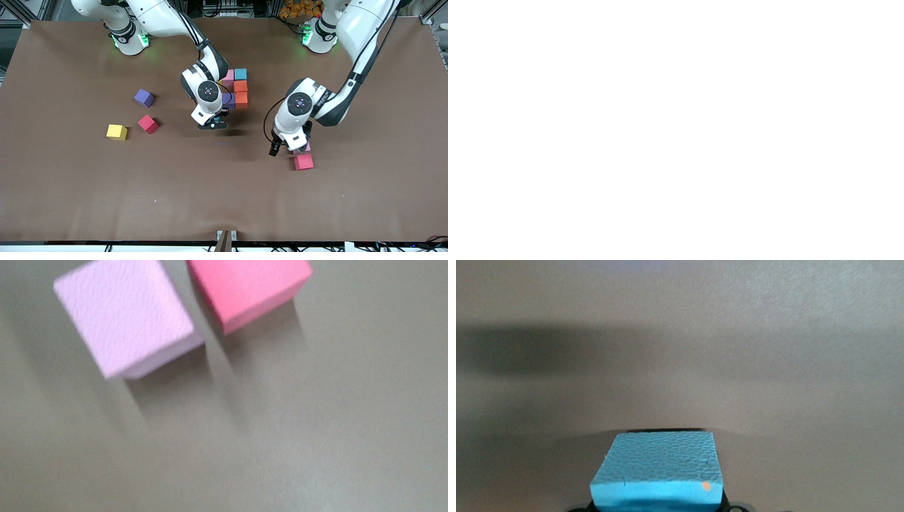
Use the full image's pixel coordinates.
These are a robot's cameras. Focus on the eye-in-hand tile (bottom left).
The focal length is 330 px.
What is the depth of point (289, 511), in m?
0.27
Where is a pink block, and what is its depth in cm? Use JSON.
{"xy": [129, 307], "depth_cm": 18.6}
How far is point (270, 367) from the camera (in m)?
0.26
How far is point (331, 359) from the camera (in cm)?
25.6
